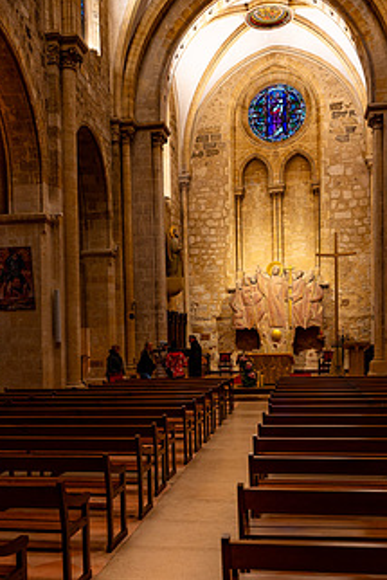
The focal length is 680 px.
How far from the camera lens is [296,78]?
2865cm

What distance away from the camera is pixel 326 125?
1101 inches

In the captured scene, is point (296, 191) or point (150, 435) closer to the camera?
point (150, 435)

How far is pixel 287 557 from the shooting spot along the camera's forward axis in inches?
89.1

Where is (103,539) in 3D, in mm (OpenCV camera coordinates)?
(-679, 1876, 4911)

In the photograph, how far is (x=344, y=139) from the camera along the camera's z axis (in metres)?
27.7

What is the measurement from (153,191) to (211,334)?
357 inches

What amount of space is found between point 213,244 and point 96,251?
10.8m

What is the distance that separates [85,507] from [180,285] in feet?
70.2

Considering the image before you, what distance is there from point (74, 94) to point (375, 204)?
29.6 ft

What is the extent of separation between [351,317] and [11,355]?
657 inches

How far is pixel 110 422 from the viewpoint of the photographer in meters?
6.27

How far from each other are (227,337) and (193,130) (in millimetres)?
8595

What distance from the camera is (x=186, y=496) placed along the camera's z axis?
6.16 meters

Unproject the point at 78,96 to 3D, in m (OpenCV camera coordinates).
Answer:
(-2.60, -4.30, 16.05)

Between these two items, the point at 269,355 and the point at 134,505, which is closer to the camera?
the point at 134,505

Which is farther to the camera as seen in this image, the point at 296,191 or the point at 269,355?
the point at 296,191

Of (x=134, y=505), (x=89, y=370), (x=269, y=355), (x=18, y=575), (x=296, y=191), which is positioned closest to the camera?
(x=18, y=575)

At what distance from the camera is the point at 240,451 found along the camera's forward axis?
862cm

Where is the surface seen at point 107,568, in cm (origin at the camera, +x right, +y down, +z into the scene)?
(-56, 179, 418)

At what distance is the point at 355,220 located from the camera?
89.2 feet

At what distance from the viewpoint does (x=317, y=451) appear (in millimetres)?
4890

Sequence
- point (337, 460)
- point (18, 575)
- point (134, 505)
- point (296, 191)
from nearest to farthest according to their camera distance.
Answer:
1. point (18, 575)
2. point (337, 460)
3. point (134, 505)
4. point (296, 191)
